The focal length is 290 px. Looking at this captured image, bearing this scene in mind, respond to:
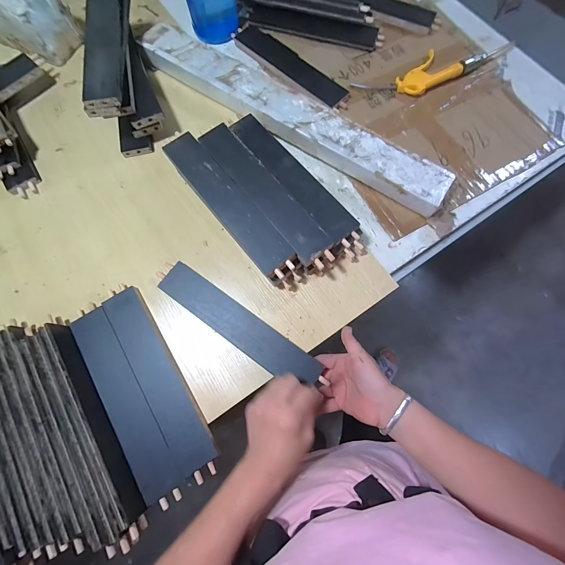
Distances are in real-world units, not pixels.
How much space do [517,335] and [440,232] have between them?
112.1 cm

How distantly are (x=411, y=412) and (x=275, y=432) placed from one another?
0.167 metres

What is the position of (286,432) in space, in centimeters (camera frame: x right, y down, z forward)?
(0.5, 17.3, 33.4)

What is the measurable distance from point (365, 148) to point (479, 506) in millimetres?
515

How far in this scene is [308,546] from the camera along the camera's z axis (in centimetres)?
23.5

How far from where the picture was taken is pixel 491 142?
1.822ft

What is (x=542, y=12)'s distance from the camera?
1.167 m

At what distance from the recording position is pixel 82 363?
0.438 metres

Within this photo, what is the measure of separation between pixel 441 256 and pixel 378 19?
953 millimetres

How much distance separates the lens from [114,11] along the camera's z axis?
52.3 cm

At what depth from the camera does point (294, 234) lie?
1.423ft

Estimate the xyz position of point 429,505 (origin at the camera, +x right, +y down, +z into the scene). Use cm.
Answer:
(12.4, 18.7, 24.4)

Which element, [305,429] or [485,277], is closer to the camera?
[305,429]

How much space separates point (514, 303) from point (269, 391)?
56.18 inches

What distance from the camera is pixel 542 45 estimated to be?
4.038 feet

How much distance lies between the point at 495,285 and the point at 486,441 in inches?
26.13

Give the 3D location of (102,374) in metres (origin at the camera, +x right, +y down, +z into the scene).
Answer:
(-0.269, 0.138, 0.433)

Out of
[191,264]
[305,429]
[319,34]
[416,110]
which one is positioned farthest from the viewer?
[319,34]

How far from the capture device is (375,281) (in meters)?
0.476

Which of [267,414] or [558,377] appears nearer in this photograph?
[267,414]

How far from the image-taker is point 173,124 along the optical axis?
0.582 m

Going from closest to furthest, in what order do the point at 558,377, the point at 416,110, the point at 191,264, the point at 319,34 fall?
the point at 191,264
the point at 416,110
the point at 319,34
the point at 558,377
